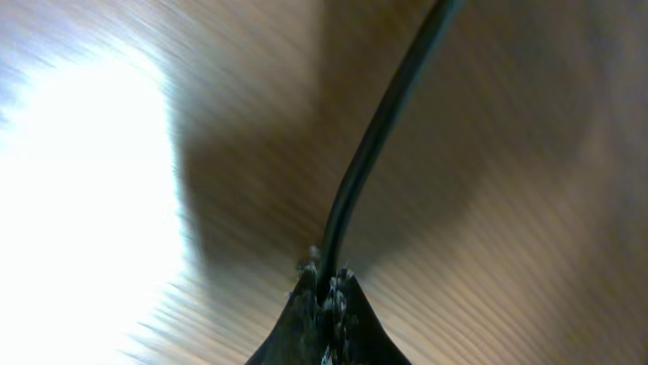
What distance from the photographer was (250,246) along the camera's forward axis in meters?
0.090

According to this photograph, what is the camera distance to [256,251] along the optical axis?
0.091 meters

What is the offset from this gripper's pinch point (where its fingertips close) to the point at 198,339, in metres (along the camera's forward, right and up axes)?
(0.003, -0.037, -0.013)

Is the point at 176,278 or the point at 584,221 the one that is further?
the point at 584,221

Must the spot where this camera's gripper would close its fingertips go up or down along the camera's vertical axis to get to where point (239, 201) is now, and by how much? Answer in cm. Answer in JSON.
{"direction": "up", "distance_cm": 3.0}

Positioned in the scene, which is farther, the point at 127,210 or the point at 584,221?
the point at 584,221

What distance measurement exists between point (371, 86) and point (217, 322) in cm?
8.0

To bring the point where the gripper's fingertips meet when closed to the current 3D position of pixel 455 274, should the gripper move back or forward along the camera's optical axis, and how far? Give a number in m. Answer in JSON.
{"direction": "forward", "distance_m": 0.018}

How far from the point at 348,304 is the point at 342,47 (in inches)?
2.28

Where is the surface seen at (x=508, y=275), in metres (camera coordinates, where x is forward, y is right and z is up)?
(0.120, 0.069, -0.035)

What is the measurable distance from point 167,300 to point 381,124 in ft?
0.247

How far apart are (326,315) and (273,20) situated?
0.213 ft

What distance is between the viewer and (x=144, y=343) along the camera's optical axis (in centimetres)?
9.4

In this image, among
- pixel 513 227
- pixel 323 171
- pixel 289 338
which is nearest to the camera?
pixel 289 338

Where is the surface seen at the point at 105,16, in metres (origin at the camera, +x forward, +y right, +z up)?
(0.063, -0.041, 0.032)

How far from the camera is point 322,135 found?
0.269ft

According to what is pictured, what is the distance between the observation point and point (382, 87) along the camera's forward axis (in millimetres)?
81

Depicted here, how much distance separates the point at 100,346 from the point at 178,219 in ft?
0.151

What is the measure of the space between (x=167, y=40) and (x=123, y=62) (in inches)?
0.40

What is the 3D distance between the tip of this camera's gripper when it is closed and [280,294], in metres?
0.012

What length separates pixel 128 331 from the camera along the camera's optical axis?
3.59 inches

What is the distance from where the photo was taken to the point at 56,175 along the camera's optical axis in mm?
71

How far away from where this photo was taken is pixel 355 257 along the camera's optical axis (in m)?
0.099

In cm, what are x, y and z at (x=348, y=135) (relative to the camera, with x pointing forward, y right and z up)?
(8.4, 0.7, 1.2)

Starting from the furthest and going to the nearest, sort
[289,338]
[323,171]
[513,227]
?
[513,227] → [323,171] → [289,338]

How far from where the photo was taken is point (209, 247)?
0.285 feet
